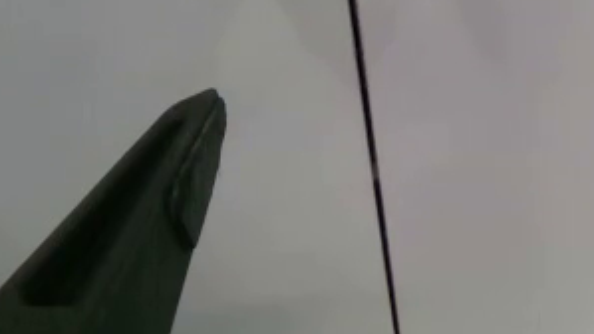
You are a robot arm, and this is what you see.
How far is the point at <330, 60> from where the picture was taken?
0.341 meters
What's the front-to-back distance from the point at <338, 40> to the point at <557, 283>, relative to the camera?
0.161 meters
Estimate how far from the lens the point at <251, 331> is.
0.541 meters
